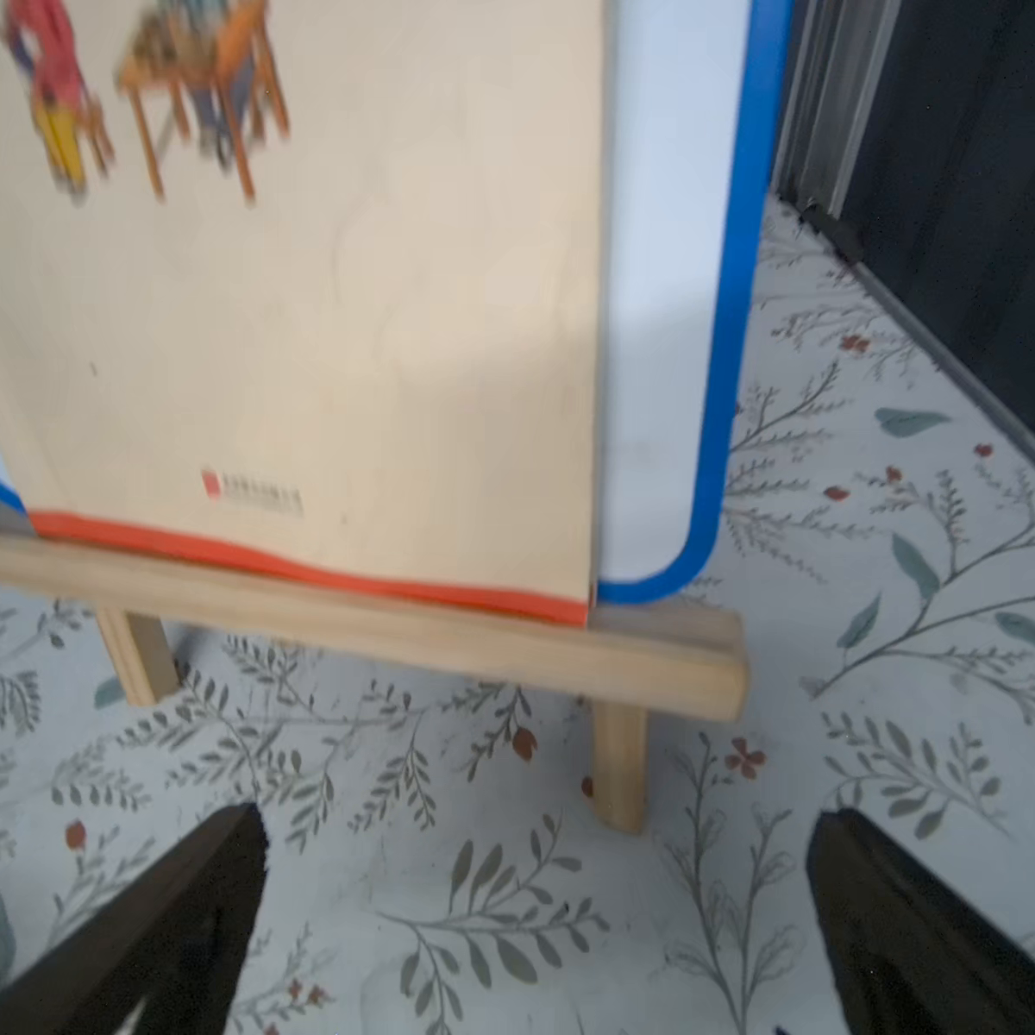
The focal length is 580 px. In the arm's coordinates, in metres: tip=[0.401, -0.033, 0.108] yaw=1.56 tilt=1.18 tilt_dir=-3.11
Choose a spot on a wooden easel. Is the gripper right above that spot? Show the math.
Wooden easel: pixel (366, 623)
Where the gripper would land: (574, 930)
Gap right in the image ≈ -0.045 m
Gap up in the image ≈ 0.048 m
Image right, in the arm's axes = (cos(yaw), sin(yaw)) = (cos(1.56), sin(1.56)) = (0.011, 1.000)
Image up, in the arm's axes = (-sin(yaw), cos(yaw)) = (-1.000, 0.011)
Move = gap right * image right + gap up * image up = -0.045 * (0.011, 1.000) + 0.048 * (-1.000, 0.011) = (-0.048, -0.044) m
Goal = tip + move = (0.401, -0.033) + (-0.048, -0.044) = (0.353, -0.077) m
Distance to move = sqrt((-0.048)^2 + (-0.044)^2) = 0.065 m
Lined up (within 0.02 m)? 0.065 >= 0.02, so no
